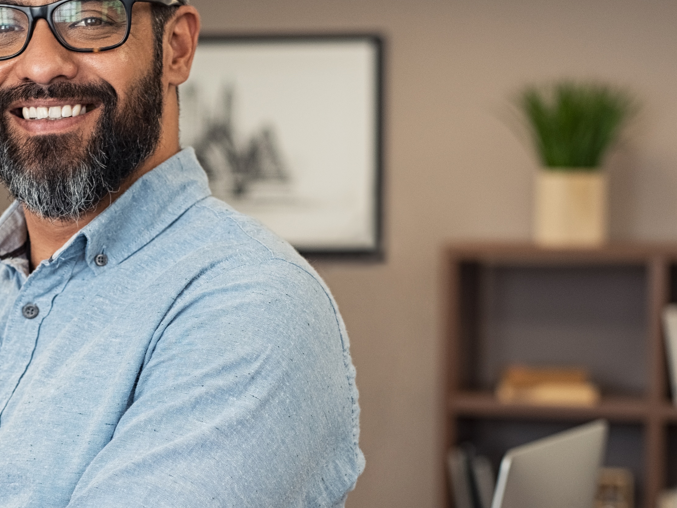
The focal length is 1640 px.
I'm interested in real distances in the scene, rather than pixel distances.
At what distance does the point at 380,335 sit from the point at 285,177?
0.64 m

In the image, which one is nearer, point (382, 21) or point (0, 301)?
point (0, 301)

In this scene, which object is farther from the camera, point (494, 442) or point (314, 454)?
point (494, 442)

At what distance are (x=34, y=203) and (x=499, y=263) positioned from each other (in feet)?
13.4

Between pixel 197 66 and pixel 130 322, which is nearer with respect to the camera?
pixel 130 322

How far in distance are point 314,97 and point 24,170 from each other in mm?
4108

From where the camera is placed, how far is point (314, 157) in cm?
573

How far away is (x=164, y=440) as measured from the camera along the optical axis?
1450 mm

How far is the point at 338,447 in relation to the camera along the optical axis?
1571mm

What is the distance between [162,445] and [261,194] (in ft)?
14.3

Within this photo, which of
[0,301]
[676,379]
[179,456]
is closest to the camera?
[179,456]

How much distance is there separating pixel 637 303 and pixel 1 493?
13.9 ft

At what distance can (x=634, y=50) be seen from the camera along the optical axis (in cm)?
560

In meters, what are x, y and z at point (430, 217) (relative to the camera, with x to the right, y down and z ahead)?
(0.32, -0.13, 5.70)

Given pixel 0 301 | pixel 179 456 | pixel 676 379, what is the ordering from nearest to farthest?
1. pixel 179 456
2. pixel 0 301
3. pixel 676 379

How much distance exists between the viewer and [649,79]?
5588 mm

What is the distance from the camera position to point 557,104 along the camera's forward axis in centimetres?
533

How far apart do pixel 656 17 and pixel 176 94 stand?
4052 millimetres

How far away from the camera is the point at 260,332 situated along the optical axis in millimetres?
1500

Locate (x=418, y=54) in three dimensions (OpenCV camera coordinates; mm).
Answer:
(272, -686, 5716)

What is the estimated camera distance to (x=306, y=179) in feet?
18.8

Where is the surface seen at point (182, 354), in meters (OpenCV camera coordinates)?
(-0.14, 0.09, 1.51)

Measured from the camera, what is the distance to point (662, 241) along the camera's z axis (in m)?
5.55
